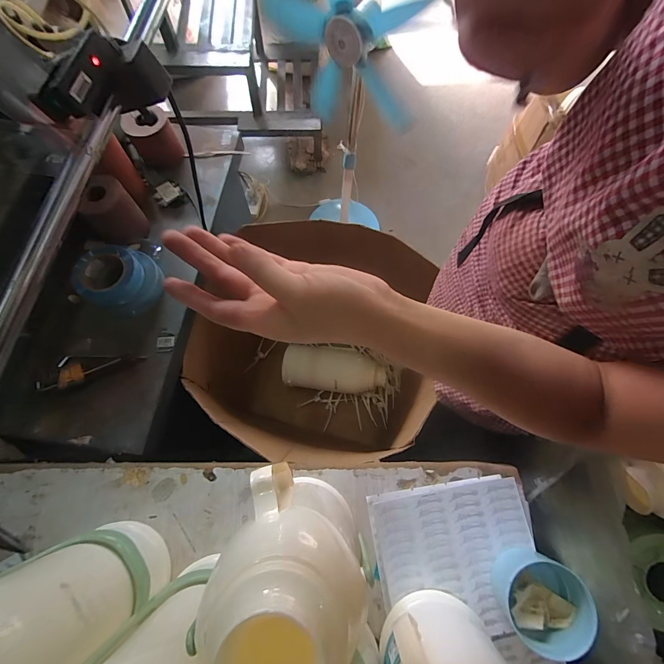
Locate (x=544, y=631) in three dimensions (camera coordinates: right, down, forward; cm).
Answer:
(28.7, 40.6, 45.0)

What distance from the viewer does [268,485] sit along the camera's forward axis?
1.118 ft

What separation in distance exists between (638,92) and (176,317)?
0.726 m

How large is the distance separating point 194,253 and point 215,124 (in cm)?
152.7

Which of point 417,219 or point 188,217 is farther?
point 417,219

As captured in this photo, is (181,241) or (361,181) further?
(361,181)

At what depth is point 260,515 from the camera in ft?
1.051

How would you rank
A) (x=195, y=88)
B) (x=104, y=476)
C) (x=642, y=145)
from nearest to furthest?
(x=642, y=145) < (x=104, y=476) < (x=195, y=88)

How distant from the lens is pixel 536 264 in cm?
39.1

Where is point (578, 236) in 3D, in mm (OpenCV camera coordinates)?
(195, -76, 264)

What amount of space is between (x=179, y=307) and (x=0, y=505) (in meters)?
0.427

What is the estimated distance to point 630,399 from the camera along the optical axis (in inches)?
10.00

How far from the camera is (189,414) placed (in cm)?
91.7

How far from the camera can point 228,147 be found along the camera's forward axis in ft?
2.794

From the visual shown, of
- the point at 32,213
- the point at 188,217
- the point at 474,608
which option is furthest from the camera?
the point at 188,217

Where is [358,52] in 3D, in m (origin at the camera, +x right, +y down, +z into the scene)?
(0.063, -0.668, 0.796)

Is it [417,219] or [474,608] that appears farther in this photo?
[417,219]

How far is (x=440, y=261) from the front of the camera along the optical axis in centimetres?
148.4

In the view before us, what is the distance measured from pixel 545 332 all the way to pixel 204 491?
56.9 cm

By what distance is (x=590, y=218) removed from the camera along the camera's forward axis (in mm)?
243

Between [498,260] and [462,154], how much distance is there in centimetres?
149.1

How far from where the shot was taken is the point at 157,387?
2.130 ft

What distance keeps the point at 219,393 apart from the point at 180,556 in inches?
27.80
